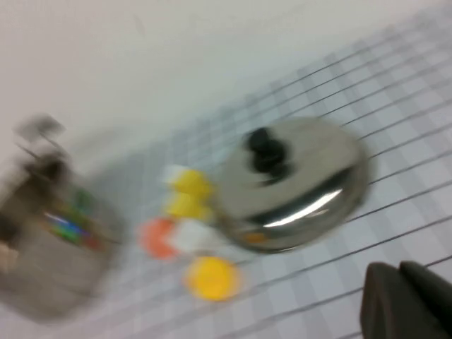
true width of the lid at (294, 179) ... 19.5 cm
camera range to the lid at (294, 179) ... 50.2 cm
